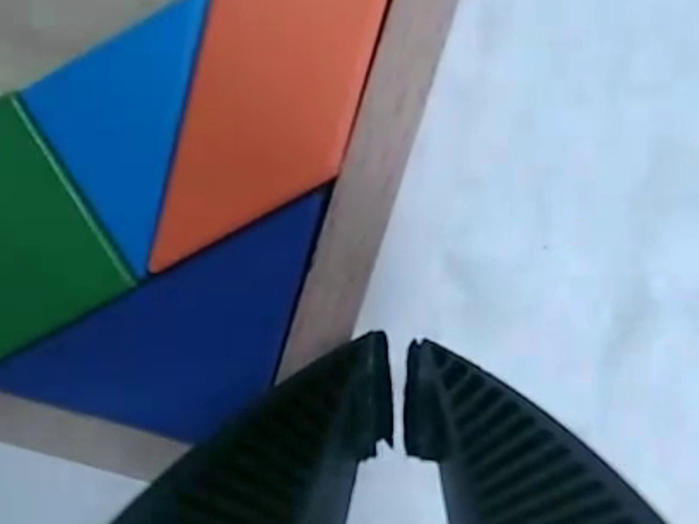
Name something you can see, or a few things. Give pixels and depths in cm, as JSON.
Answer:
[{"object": "dark blue triangle", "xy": [179, 332], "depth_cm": 12.7}]

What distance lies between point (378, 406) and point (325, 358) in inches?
0.43

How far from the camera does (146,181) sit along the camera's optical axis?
0.397 feet

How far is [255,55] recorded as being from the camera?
0.116m

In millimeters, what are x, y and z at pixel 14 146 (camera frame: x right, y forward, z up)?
(-49, 122, 17)

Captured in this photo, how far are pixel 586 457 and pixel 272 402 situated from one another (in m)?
0.043

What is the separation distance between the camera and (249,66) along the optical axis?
117mm

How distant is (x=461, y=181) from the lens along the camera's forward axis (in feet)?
0.420

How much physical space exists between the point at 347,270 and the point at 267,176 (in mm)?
19

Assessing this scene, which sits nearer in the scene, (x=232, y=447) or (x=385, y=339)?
(x=232, y=447)

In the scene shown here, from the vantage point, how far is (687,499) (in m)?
0.138

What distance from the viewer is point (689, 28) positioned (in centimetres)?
11.8

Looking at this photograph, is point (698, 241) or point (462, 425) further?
point (698, 241)

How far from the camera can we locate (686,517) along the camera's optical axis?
0.455 feet

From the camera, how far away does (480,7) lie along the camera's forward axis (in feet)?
0.396

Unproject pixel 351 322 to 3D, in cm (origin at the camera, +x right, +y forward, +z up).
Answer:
(0.0, 12.5, -1.0)

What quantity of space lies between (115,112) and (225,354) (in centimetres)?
4.1
